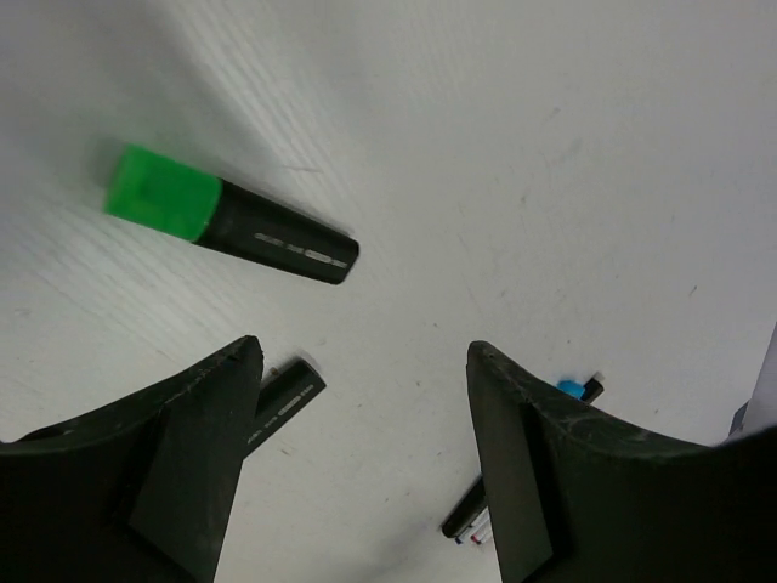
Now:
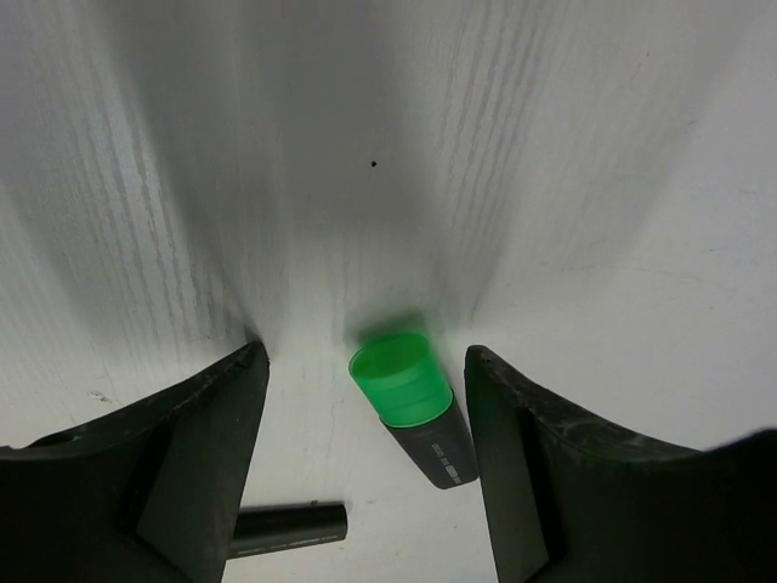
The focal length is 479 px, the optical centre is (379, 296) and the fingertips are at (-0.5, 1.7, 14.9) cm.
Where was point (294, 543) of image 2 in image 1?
[283, 410]
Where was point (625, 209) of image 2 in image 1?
out of view
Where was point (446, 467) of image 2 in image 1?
[304, 253]
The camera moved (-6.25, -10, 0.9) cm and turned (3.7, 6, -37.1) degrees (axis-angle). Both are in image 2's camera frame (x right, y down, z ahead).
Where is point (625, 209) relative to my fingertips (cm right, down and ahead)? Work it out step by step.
Match in image 1: out of view, so can't triangulate
Depth by eye ~ 13.0 cm
Right of the camera = (x - centre x) * depth / focal length = (625 - 379) * 13.0 / 479 = 6.7 cm
Down from the camera = (y - centre y) * depth / focal length = (209 - 296) * 13.0 / 479 = -2.4 cm
From the fingertips = (right, down, depth) - fingertips = (6.7, -2.4, 13.0) - (-0.5, 1.7, 14.9) = (7.2, -4.1, -1.9) cm
Would the fingertips close on that exact spot? no
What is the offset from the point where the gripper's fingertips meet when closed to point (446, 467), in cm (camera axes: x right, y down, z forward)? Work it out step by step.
Match in image 1: (304, 253)
Lens distortion: small
With the camera's turn undone = (304, 253) rotated by (-3.7, -6, 37.1) degrees = (288, 229)
Parallax in y = 229 - 467 = -238 px
Pixels from centre = 229 - 296 = -67 px
Depth = (focal length * move down - pixels from centre * move ahead) / parallax = (479 * (-10) - (-67) * 0.9) / (-238) = (-4790 - (-60.3)) / (-238) = -4729.7 / (-238) = 19.9 cm
Right of the camera = (x - centre x) * depth / focal length = (446 - 379) * 19.9 / 479 = 2.8 cm
Down from the camera = (y - centre y) * depth / focal length = (467 - 296) * 19.9 / 479 = 7.1 cm
From the fingertips = (right, down, depth) - fingertips = (2.8, 7.1, 19.9) - (-0.5, 1.7, 14.9) = (3.3, 5.4, 5.0) cm
Would the fingertips close on that exact spot? no
